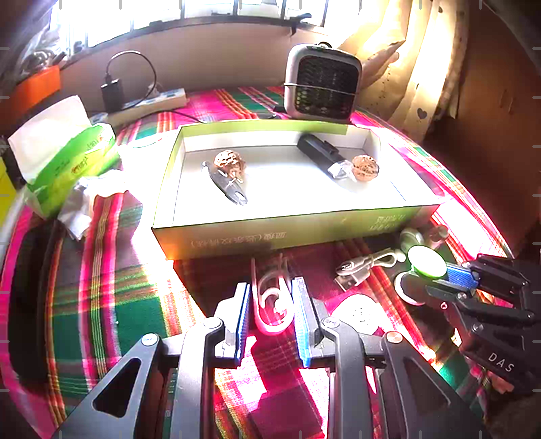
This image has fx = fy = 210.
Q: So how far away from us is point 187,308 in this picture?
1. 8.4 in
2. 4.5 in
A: 2.
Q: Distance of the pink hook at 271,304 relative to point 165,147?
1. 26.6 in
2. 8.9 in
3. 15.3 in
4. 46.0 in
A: 2.
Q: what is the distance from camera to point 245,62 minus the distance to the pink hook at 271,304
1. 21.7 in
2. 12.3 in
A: 2.
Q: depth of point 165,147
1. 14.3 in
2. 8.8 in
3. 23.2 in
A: 2.
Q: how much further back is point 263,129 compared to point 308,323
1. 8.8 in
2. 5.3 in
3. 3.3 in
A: 2.
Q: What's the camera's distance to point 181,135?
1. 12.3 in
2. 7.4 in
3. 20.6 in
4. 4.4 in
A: 2.
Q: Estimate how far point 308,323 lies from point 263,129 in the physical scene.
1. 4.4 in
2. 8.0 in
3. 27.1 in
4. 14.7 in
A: 2.
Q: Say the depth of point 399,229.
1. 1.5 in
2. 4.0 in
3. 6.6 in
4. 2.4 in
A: 3.
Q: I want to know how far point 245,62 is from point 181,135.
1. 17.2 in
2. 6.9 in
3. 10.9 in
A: 1.
